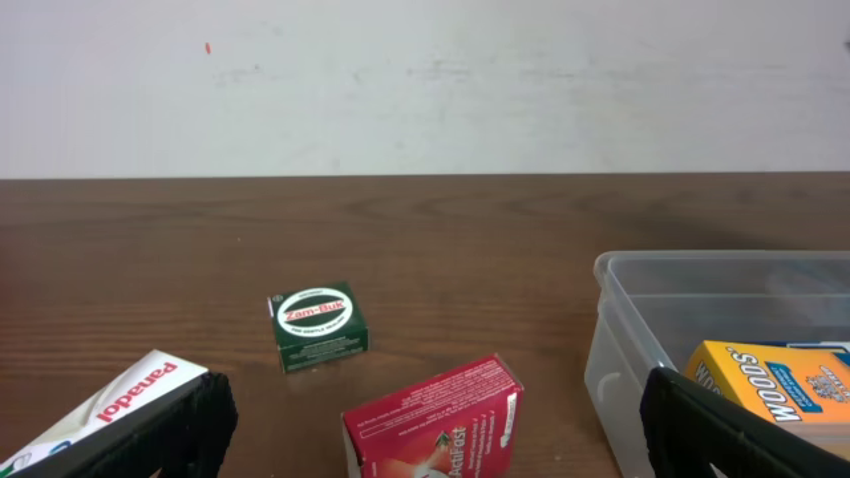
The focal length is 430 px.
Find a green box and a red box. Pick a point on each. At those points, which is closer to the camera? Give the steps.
Green box: at (316, 316), depth ≈ 32.2 cm
Red box: at (434, 432), depth ≈ 19.5 cm
Compare the depths: 19.5 < 32.2
Closer to the camera: red box
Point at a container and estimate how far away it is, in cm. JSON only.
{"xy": [683, 298], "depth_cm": 28.8}
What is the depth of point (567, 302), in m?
0.385
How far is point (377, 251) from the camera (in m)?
0.447
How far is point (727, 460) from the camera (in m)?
0.069
